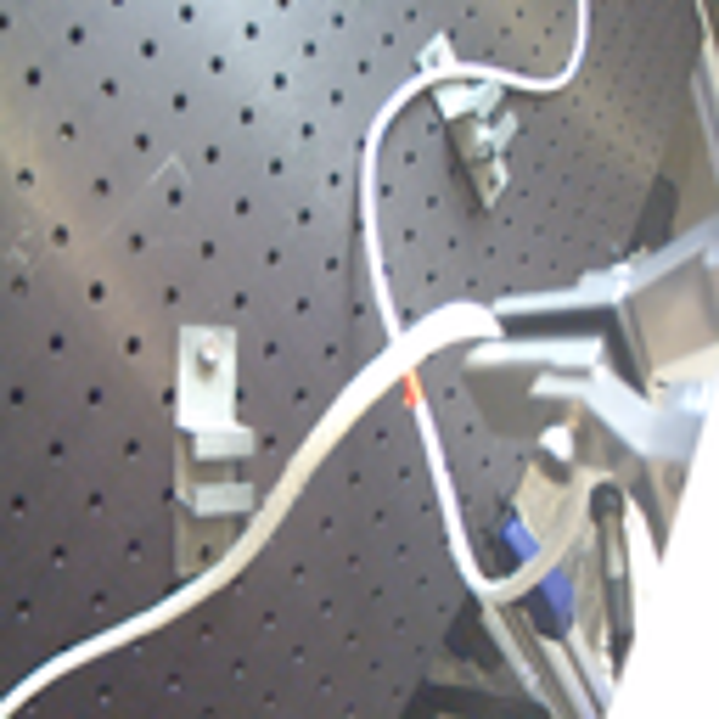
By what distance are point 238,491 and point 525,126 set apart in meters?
0.286

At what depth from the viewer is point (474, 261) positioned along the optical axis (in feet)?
1.225

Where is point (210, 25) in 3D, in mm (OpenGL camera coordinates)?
(-76, 125, -265)

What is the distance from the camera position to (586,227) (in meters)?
0.451

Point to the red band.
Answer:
(412, 390)

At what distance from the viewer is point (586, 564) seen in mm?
739

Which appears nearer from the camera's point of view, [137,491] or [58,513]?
[58,513]

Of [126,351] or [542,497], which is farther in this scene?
[542,497]

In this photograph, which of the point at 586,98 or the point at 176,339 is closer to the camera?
the point at 176,339

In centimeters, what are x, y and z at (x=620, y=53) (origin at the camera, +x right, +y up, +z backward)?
(23.9, 21.9, -48.9)

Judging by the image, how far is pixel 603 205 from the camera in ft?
1.530

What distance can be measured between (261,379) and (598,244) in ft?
1.014

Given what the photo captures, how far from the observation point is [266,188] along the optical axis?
28.7cm

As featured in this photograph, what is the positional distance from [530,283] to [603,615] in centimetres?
47.6

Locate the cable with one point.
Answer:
[373, 210]

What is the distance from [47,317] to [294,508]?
142 millimetres

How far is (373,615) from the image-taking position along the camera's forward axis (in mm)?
332

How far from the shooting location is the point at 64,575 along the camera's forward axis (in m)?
0.232

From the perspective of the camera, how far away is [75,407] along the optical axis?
0.771 ft
